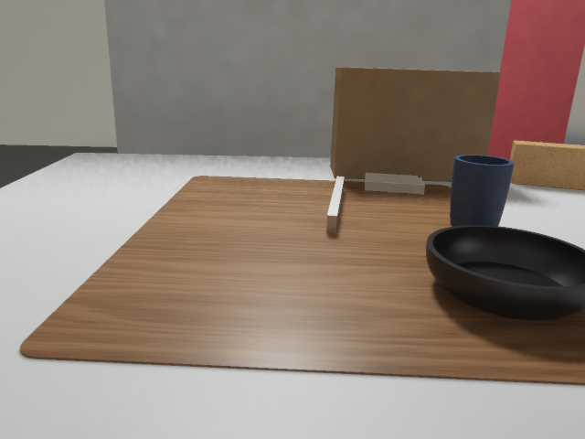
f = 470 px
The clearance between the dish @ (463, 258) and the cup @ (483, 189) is 0.06 metres.
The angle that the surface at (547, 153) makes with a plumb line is 0°.
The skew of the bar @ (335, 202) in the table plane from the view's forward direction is 8°.
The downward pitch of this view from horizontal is 18°.
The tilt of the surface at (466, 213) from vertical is 6°.
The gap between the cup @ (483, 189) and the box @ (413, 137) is 0.15 metres.
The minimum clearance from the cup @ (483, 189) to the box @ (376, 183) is 0.08 metres.
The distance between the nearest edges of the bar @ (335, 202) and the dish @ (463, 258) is 0.09 metres.
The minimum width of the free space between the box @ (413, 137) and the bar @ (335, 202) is 0.06 metres.
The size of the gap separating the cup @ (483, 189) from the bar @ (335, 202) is 0.10 metres.
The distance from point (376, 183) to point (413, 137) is 0.10 metres.
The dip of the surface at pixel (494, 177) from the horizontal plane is 89°.
